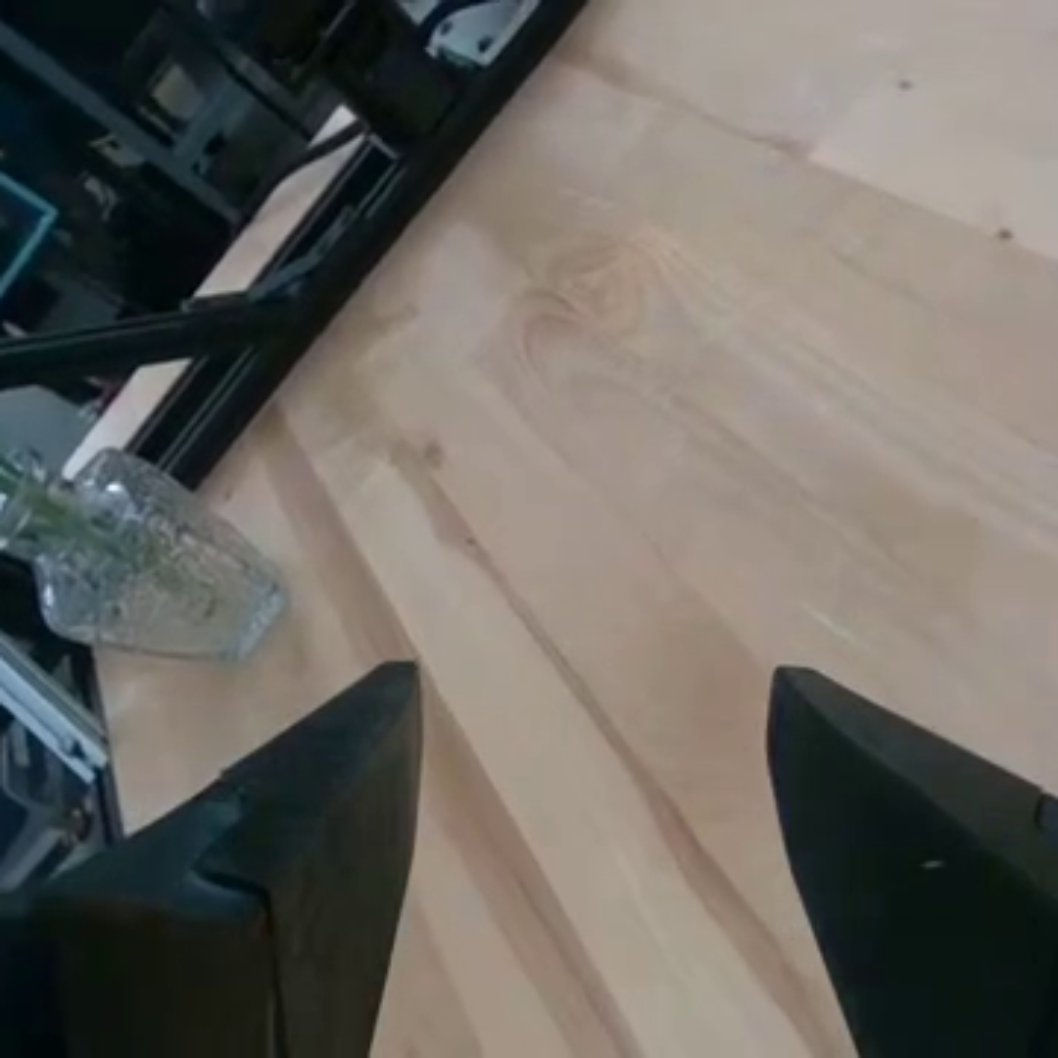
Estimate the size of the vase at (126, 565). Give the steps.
True span ≈ 12.3 cm
Endpoints: (22, 483), (241, 656)
Apparent span = sqrt((241 - 22)^2 + (656 - 483)^2) = 279 px
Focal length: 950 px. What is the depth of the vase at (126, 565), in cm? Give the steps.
Depth = focal length * true span / apparent span = 950 * 12.3 / 279 = 41.9 cm
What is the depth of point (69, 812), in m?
0.501
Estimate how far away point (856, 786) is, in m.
0.083
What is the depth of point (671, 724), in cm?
29.0
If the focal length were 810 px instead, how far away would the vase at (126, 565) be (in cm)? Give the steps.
Depth = focal length * true span / apparent span = 810 * 12.3 / 279 = 35.7 cm
